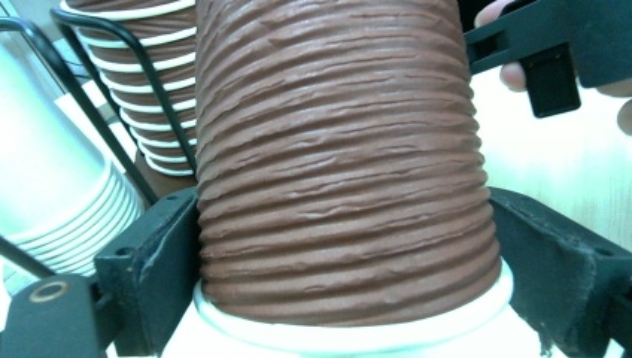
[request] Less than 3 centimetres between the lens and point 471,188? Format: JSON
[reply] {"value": false}
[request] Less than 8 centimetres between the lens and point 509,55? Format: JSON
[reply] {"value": false}
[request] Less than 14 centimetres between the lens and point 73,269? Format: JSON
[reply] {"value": false}
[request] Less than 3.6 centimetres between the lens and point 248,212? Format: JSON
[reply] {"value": false}
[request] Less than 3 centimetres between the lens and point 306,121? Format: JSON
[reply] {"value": false}
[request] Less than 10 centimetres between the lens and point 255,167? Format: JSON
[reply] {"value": true}
